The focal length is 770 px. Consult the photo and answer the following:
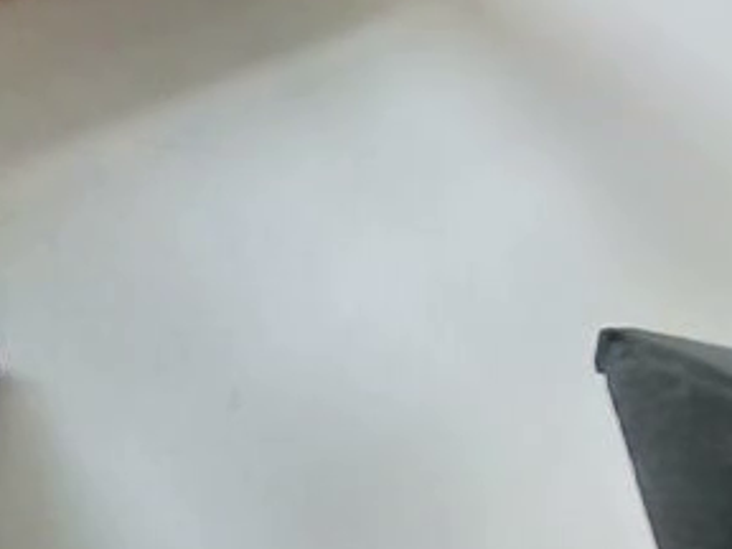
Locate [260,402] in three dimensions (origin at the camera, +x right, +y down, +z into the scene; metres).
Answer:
(-0.015, 0.018, 0.108)

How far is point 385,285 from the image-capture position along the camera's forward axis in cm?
12.5

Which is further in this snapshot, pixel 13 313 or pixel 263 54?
pixel 263 54

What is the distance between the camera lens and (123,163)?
4.54 inches

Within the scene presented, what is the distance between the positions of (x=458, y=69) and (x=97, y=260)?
0.270ft

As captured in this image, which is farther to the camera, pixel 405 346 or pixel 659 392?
pixel 405 346

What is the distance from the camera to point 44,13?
12.0 cm

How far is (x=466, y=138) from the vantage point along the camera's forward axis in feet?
0.482

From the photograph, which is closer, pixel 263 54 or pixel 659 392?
pixel 659 392

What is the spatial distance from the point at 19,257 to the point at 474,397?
2.78 inches

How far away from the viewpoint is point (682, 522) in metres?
0.082

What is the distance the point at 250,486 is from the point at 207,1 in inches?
3.28

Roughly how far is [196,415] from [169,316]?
1.5 cm

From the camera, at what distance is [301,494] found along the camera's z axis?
0.105 meters

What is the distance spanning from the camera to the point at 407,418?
0.381ft

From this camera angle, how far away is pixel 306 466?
0.107m

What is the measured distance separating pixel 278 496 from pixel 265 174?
5.1 centimetres

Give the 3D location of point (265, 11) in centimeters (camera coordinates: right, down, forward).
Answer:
(-1.8, -4.7, 13.9)

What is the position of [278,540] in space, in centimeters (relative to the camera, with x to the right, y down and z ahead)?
(-1.2, 3.6, 10.1)

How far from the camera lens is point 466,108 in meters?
0.151
